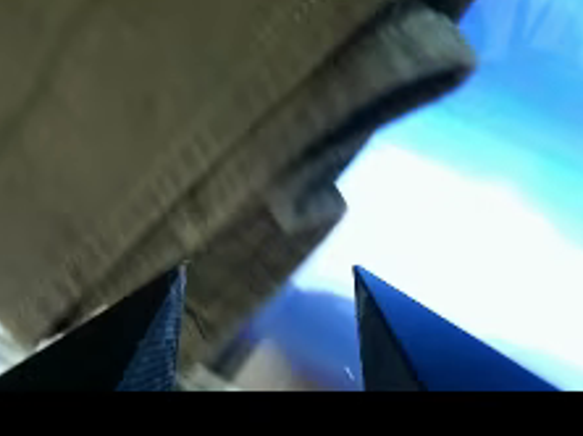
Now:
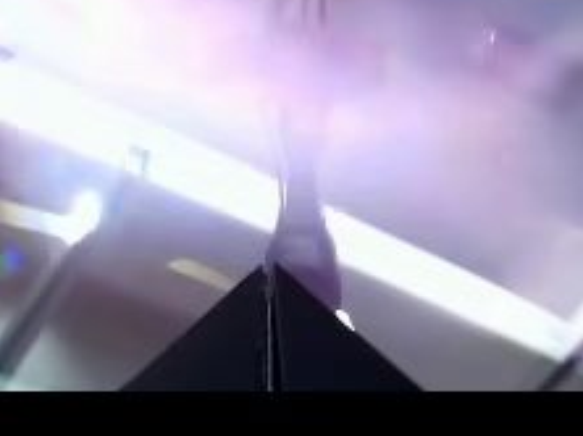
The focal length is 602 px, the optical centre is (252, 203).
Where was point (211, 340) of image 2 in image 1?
on the gripper
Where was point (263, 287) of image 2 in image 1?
on the gripper
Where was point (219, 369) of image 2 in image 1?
on the gripper
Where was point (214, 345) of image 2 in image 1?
on the gripper
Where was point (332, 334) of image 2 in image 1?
on the gripper
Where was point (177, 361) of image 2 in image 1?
on the gripper
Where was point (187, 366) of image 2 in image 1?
on the gripper
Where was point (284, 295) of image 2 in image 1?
on the gripper
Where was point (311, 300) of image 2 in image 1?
on the gripper
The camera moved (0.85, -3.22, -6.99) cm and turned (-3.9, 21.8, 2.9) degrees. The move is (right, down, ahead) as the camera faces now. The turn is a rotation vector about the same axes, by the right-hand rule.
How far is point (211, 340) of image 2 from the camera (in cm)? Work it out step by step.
Same point in image 1: it moves with the camera, so can't triangulate
Depth ≈ 11.7 cm
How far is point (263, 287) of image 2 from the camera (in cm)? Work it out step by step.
Same point in image 1: it moves with the camera, so can't triangulate
Depth ≈ 14.9 cm
